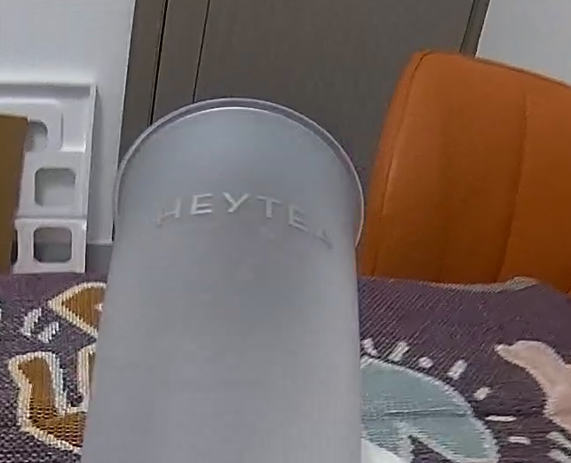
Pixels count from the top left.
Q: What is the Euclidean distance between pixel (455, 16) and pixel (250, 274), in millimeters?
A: 1684 mm or so.
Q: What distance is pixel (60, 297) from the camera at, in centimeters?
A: It's roughly 40.3 cm from the lens.
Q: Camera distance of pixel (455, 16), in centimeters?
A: Its depth is about 165.2 cm.
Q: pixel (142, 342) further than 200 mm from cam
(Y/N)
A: N
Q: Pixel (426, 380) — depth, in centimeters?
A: Around 40.1 cm.
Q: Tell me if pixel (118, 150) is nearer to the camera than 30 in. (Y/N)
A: N
